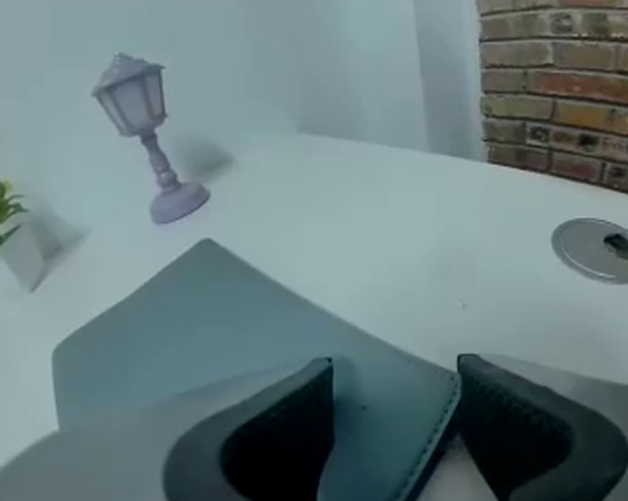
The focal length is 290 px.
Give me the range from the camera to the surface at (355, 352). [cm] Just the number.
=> 12.0
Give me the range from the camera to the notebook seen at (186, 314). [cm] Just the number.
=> 18.0
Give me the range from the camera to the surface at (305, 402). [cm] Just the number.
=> 8.3
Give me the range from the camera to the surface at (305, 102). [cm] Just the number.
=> 51.2
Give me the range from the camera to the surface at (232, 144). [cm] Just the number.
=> 47.6
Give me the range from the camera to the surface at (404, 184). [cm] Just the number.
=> 26.0
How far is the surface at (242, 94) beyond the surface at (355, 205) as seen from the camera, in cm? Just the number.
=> 19.7
